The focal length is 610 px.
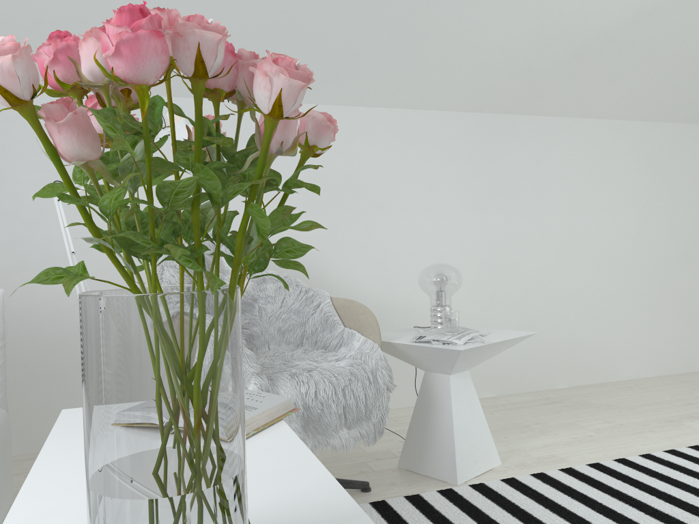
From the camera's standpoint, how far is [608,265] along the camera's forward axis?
374cm

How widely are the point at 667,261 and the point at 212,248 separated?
2.99m

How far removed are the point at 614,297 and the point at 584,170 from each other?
0.81 m

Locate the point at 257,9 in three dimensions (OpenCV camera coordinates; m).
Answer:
(-0.39, -1.07, 2.58)

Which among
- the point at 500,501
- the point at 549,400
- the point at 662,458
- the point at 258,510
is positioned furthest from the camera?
the point at 549,400

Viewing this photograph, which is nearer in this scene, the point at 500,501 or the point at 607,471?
the point at 500,501

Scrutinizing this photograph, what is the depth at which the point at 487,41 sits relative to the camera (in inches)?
118

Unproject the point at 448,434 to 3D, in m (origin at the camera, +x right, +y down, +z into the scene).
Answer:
(0.37, 0.64, 2.24)

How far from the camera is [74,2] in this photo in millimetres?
2384

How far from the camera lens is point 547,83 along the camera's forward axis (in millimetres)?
3342

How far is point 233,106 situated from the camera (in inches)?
118

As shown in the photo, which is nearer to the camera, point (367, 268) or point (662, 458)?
point (662, 458)

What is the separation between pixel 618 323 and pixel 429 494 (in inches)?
87.2

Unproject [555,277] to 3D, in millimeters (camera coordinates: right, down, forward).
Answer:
(1228, 92, 3612)

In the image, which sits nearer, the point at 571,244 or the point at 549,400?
the point at 549,400

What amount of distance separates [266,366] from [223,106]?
1529 millimetres

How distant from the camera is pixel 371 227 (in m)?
3.23

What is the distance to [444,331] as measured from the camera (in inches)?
89.7

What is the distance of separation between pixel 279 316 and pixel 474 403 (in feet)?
2.75

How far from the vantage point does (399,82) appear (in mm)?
3108

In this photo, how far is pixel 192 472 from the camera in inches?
22.6

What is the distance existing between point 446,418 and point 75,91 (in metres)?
1.90

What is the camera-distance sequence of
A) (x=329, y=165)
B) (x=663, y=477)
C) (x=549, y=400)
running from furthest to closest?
(x=549, y=400)
(x=329, y=165)
(x=663, y=477)
